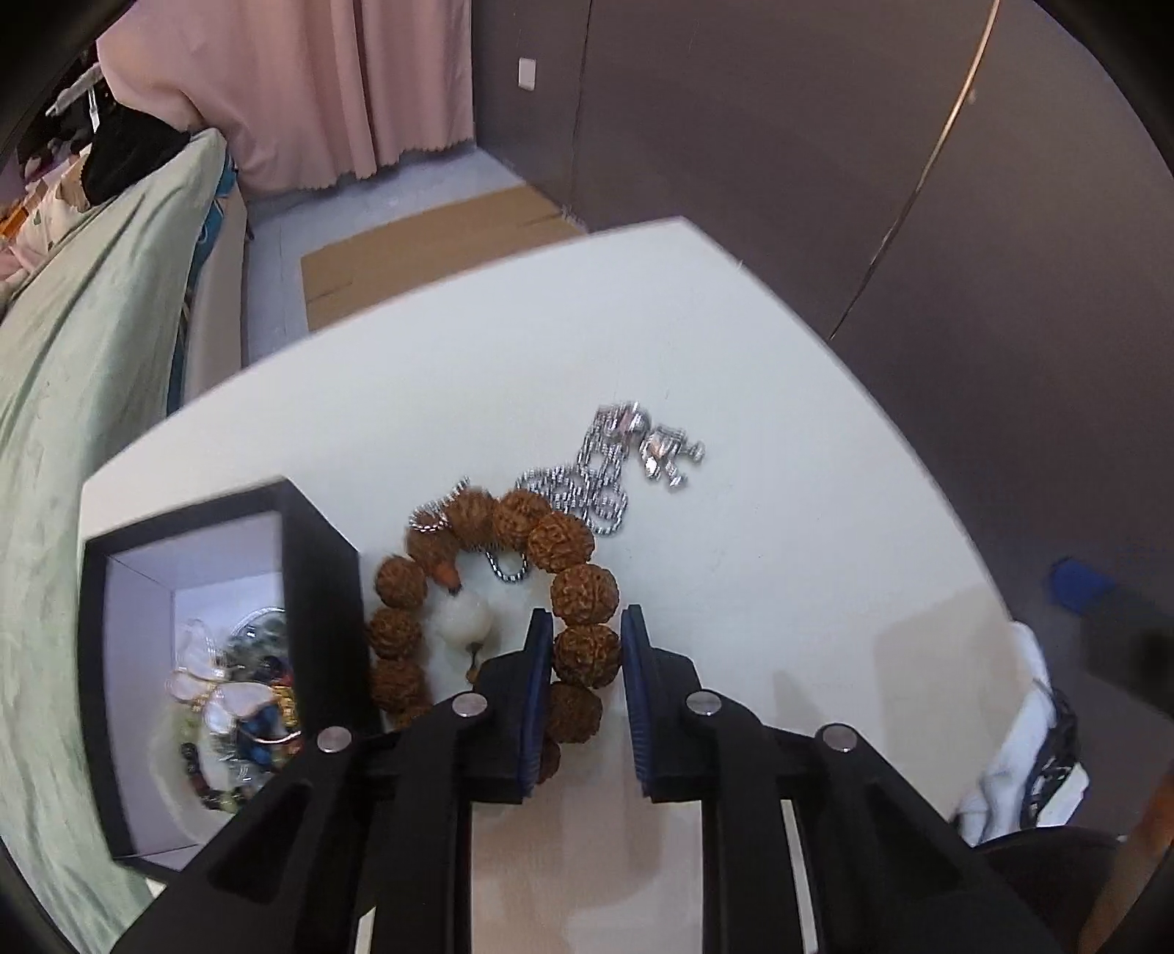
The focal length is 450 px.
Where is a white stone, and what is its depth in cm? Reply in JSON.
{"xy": [465, 621], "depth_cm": 13.4}
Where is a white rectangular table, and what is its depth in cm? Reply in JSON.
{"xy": [455, 412], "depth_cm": 18.1}
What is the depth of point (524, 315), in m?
0.21
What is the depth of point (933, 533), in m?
0.17
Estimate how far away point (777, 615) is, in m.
0.15
